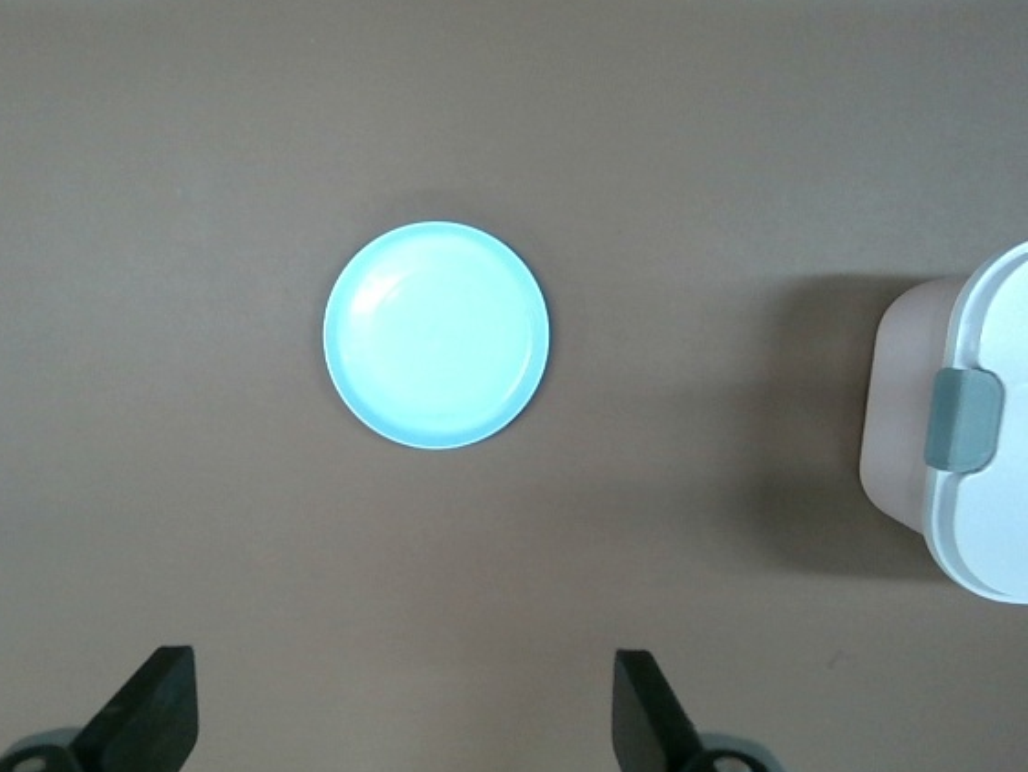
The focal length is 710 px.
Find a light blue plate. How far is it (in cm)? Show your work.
Pixel: (436, 317)
Opposite edges: (436, 222), (436, 449)
Size in pixels = 449 − 222 = 227 px
Actual size ≈ 18.6 cm
Depth = focal length × actual size / size in pixels = 710 × 18.6 / 227 = 58.2 cm
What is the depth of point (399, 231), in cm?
57.2
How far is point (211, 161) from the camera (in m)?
0.59
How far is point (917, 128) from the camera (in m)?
0.57
